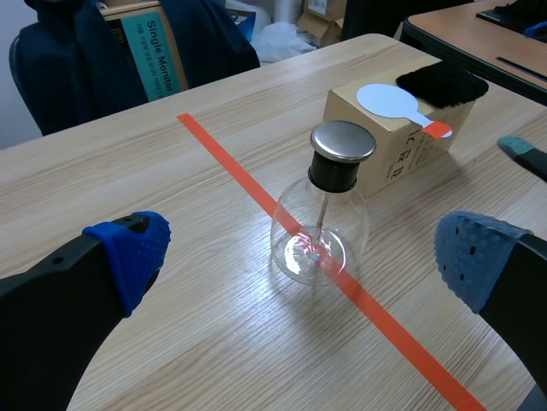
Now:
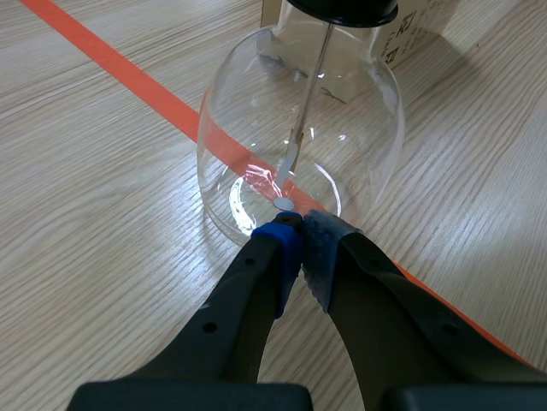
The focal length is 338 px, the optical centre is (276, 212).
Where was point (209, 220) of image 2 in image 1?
[273, 260]
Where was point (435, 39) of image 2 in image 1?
[440, 156]
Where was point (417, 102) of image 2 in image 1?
[415, 200]
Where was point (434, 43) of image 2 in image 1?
[439, 158]
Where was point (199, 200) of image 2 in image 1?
[269, 249]
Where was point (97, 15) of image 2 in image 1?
[225, 135]
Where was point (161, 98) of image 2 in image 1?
[255, 189]
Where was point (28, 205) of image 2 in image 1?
[188, 241]
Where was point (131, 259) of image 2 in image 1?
[233, 274]
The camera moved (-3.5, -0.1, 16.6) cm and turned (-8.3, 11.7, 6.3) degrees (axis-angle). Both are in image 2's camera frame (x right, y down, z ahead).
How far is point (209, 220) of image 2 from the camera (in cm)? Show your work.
Match in image 1: (273, 260)
Lens distortion: small
Without the rotation = (273, 260) rotated by (8.3, -11.7, -6.3) degrees = (206, 215)
Disparity in y = 215 - 220 = -5 px, too small to triangulate
Estimated depth ~ 18.8 cm
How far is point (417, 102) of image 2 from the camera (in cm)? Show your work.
Match in image 1: (415, 200)
Lens distortion: small
Without the rotation = (415, 200) rotated by (8.3, -11.7, -6.3) degrees = (337, 142)
Disparity in x = 337 - 417 = -80 px
Pixels from centre = 337 - 276 = 61 px
Depth = (focal length * move right - pixels from centre * move ahead) / disparity = (338 * (-3.5) - 61 * 16.6) / (-80) = (-1183 - 1012.6) / (-80) = -2195.6 / (-80) = 27.4 cm
